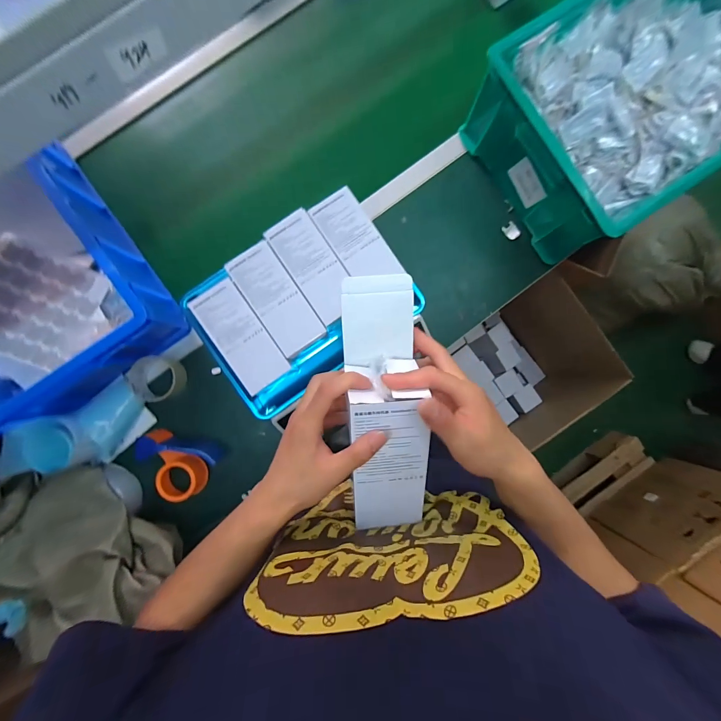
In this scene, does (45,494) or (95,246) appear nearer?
(95,246)

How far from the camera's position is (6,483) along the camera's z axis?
57.0 cm

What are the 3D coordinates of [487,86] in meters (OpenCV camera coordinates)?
(0.214, -0.462, 0.546)

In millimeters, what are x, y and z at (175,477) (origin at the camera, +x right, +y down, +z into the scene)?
(-364, 231, 640)

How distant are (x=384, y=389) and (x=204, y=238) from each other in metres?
0.766

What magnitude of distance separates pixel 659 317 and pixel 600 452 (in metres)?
0.583

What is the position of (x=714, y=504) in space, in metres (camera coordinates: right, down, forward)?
(1.130, 0.459, 1.035)

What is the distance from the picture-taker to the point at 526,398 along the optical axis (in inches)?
42.47

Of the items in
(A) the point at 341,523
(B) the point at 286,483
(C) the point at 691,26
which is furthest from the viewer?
(C) the point at 691,26

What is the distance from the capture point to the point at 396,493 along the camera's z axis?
317mm

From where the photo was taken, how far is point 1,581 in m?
0.556

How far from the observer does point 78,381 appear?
518mm

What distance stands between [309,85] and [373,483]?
87.4 centimetres

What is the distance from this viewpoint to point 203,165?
765 mm

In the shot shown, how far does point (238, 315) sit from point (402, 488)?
32.8 cm

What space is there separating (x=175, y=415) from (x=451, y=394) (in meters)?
0.598

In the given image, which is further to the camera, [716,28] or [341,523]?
[716,28]

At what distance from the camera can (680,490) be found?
3.765 ft

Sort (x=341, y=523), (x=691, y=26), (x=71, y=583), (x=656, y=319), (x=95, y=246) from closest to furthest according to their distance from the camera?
(x=341, y=523) < (x=95, y=246) < (x=71, y=583) < (x=691, y=26) < (x=656, y=319)

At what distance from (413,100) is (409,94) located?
16 millimetres

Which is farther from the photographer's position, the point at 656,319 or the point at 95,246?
the point at 656,319

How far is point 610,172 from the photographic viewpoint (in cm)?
61.3

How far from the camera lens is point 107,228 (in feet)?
1.937
